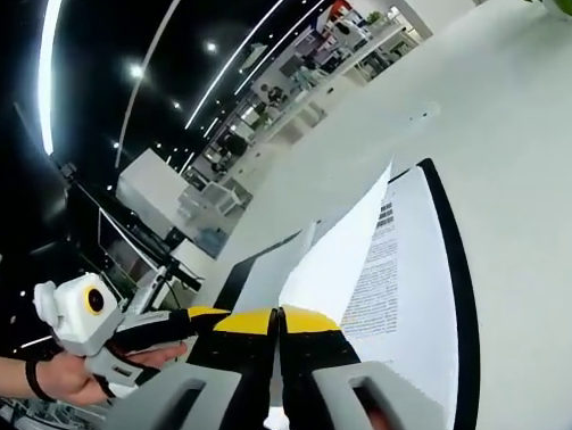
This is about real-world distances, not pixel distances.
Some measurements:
pixel 181,148 to pixel 381,108 straight line: 535cm
pixel 106,75 to pixel 122,225 straight line: 308cm
pixel 474,215 to pixel 265,327 straight line: 20cm
camera range gap pixel 181,148 over pixel 106,75: 291cm
pixel 474,215 z-depth: 17cm
pixel 363,292 or pixel 265,327 in front: pixel 265,327
